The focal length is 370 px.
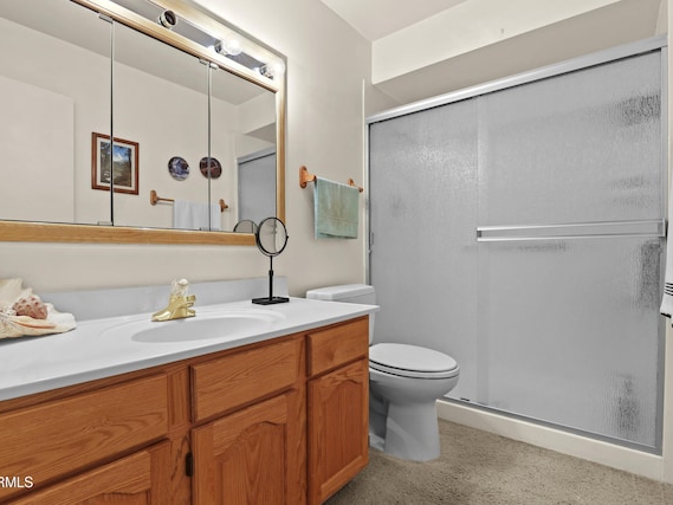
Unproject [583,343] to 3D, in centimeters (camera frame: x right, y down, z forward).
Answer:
(123, 46, 186)

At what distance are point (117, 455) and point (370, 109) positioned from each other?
8.17ft

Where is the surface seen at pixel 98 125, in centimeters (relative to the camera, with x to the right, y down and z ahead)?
(-82, -44, 124)

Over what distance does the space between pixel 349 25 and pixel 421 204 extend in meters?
1.29

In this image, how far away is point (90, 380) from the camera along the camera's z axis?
2.30 ft

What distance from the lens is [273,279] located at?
1785 millimetres

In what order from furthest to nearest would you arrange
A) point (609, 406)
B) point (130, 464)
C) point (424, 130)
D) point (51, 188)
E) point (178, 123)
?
point (424, 130)
point (609, 406)
point (178, 123)
point (51, 188)
point (130, 464)

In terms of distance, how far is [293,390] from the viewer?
1184mm

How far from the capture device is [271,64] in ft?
6.08

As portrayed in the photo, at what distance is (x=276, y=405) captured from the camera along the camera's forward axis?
3.66 feet

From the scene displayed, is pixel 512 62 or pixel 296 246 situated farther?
pixel 512 62

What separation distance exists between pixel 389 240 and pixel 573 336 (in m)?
1.16

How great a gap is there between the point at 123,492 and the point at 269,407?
16.2 inches

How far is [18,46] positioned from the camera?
1073 mm

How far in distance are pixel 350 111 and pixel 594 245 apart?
1615mm

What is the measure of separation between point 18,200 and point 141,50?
2.34 ft

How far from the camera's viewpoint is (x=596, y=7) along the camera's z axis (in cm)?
191

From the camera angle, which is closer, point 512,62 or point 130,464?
point 130,464

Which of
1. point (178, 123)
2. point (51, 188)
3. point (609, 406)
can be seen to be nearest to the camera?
point (51, 188)

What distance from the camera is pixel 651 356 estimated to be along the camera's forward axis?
1700 mm

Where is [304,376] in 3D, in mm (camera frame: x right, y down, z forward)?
(-110, 420, 1232)

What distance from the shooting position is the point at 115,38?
129 centimetres
